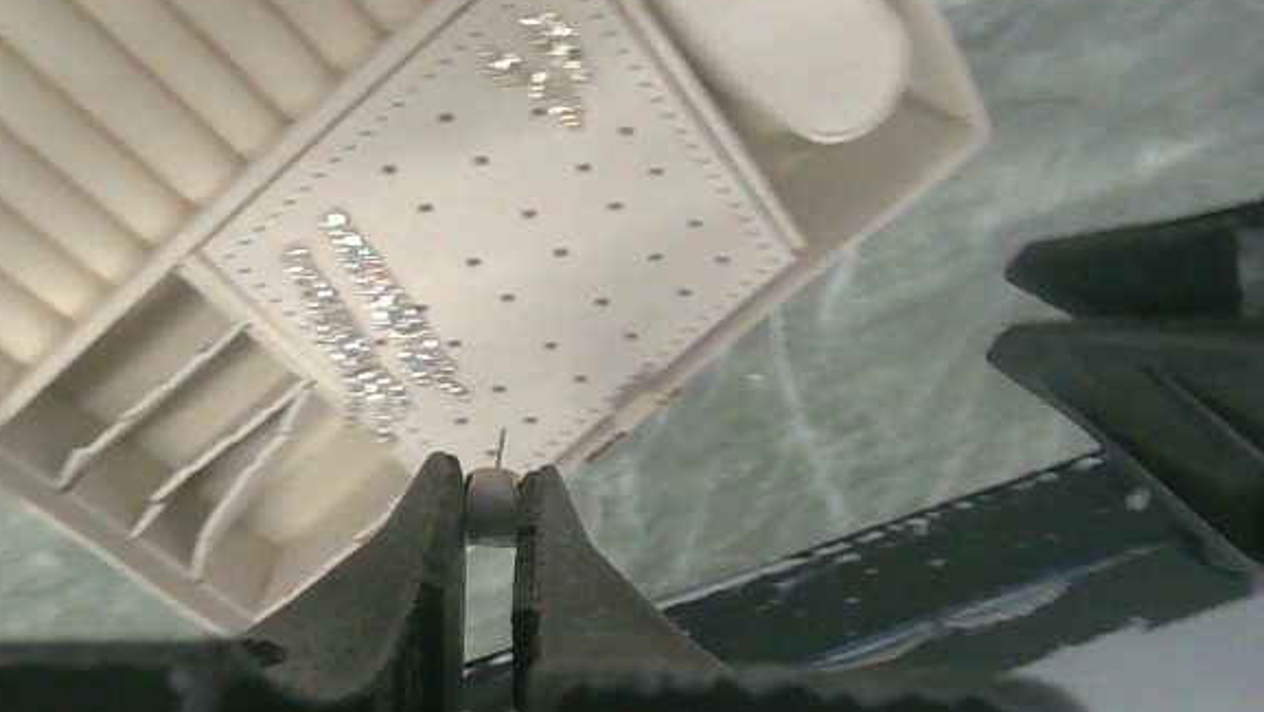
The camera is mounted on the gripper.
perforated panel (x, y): (x=581, y=246)
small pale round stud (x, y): (x=491, y=498)
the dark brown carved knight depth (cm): Not visible
